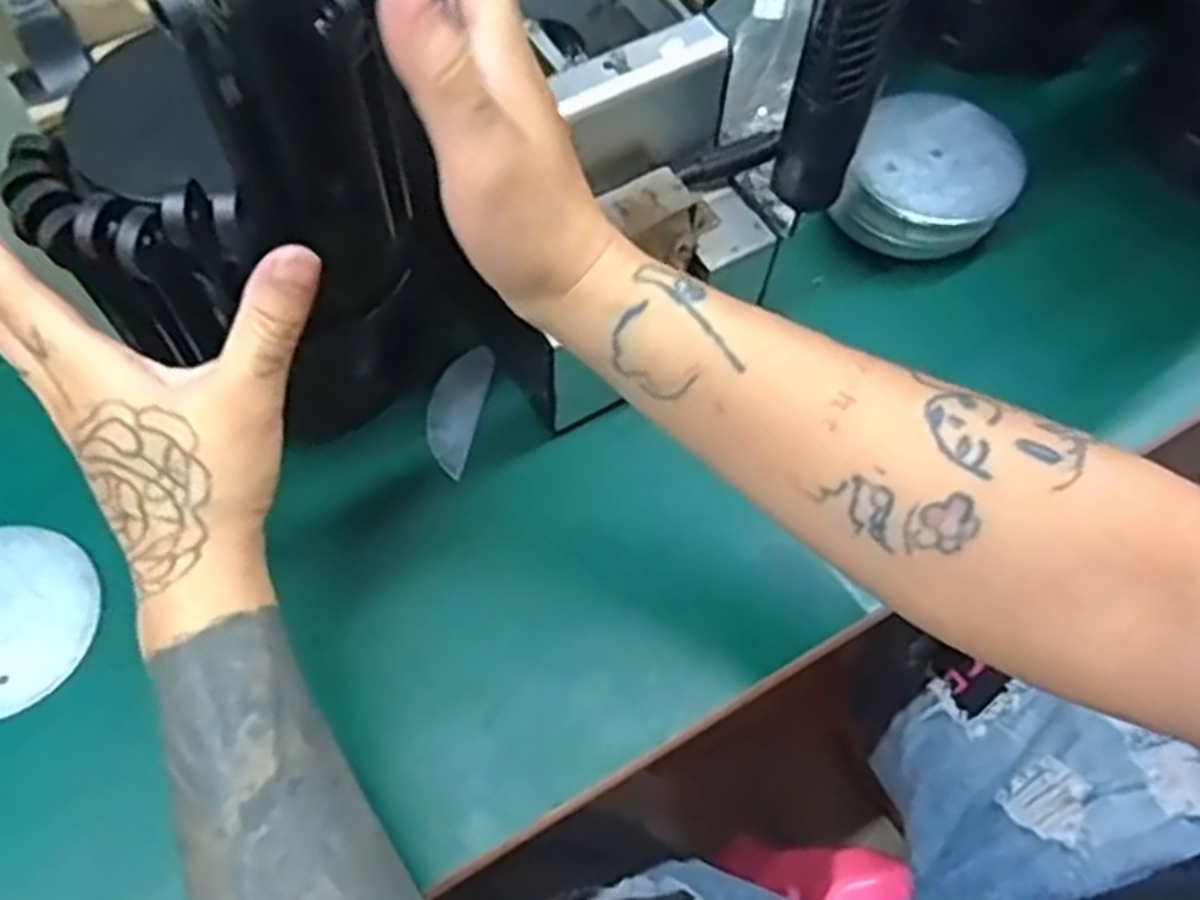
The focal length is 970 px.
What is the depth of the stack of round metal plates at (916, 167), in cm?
53.9
